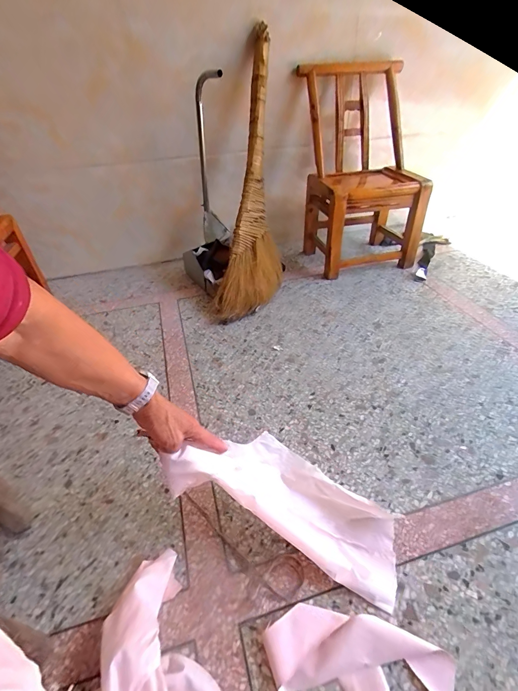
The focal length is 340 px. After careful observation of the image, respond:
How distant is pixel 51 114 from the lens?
1.08 metres

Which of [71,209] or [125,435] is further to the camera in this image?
[71,209]

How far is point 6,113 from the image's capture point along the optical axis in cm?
105.7

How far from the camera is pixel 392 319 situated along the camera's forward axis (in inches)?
42.68

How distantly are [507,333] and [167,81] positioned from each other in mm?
1314

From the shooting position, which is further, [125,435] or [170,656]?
[125,435]

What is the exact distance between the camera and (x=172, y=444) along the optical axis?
49.2 centimetres

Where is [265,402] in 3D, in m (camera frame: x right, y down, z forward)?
(0.016, 0.143, 0.841)

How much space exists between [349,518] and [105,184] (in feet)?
4.57

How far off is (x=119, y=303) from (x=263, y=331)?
22.51 inches

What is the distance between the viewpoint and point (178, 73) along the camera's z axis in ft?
3.48

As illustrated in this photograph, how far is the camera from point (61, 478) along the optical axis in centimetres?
70.9

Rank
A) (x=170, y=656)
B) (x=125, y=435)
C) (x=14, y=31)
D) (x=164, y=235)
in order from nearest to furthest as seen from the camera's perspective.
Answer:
(x=170, y=656) < (x=125, y=435) < (x=14, y=31) < (x=164, y=235)

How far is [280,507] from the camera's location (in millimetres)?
585

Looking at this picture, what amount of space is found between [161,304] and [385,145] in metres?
1.23

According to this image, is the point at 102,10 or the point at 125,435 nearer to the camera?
the point at 125,435

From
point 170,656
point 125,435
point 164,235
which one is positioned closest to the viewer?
point 170,656

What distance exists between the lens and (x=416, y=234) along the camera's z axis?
3.958ft

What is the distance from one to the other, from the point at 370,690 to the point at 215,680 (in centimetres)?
20.9

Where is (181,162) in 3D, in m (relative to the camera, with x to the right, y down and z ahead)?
(-0.281, -0.661, 1.215)

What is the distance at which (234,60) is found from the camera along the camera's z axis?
113.5cm

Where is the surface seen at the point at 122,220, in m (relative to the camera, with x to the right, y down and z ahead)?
(-0.556, -0.511, 1.369)

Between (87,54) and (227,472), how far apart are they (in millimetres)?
1322
